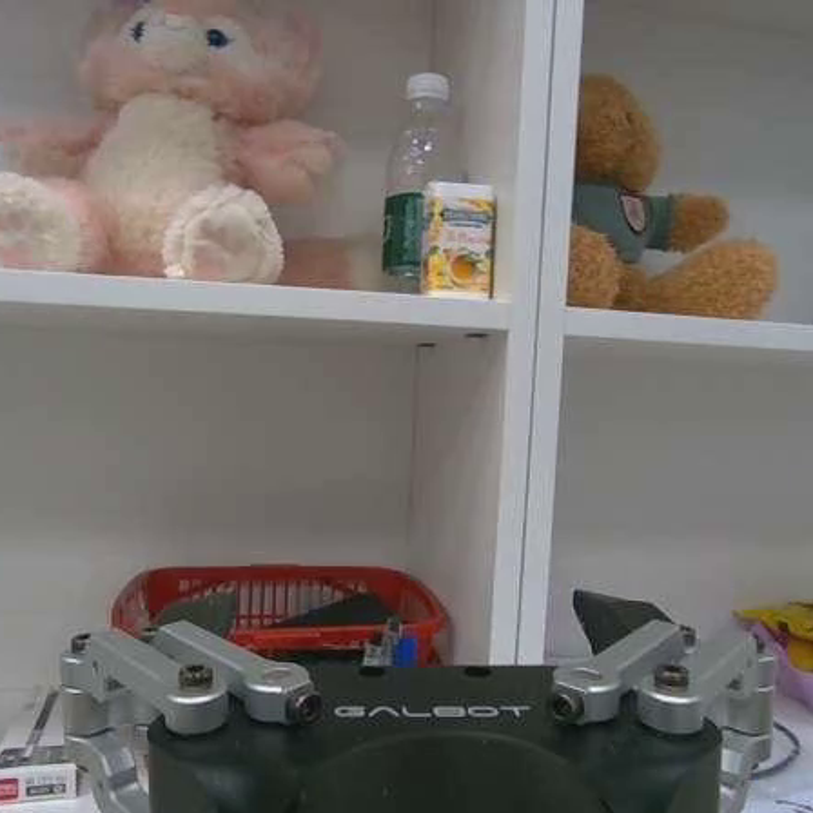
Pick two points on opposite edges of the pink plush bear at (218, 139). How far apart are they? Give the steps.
Real size ~ 24.1 cm
Opposite edges: (5, 126), (336, 147)
Size in pixels = sqrt((336 - 5)**2 + (147 - 126)**2) = 332 px
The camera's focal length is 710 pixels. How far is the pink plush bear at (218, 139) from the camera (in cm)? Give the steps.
Distance from the camera = focal length * real size / size in pixels = 710 * 24.1 / 332 = 51.5 cm
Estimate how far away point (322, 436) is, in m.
0.675
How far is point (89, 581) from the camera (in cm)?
64.7
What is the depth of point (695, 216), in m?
0.629
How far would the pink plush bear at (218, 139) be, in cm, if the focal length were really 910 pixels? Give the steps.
Distance from the camera = focal length * real size / size in pixels = 910 * 24.1 / 332 = 66.1 cm
